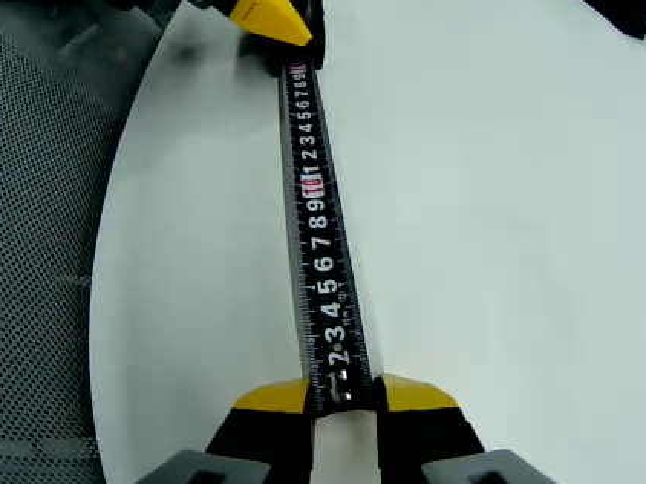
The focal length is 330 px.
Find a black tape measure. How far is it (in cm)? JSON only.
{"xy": [328, 308], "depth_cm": 12.8}
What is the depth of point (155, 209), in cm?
16.9
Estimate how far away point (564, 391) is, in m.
0.11
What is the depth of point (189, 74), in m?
0.22
